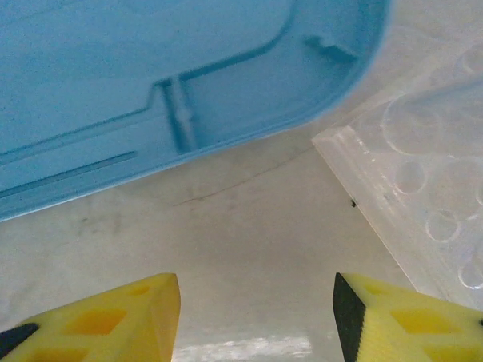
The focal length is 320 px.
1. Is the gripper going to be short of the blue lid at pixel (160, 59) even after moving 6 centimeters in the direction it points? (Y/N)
N
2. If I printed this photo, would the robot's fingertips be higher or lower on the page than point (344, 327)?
higher
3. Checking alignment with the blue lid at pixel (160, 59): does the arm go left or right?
left
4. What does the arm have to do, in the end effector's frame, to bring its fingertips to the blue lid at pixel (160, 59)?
3.0 centimeters to the left / 6.1 centimeters up / 3.6 centimeters forward
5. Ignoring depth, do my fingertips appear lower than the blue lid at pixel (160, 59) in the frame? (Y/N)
Y
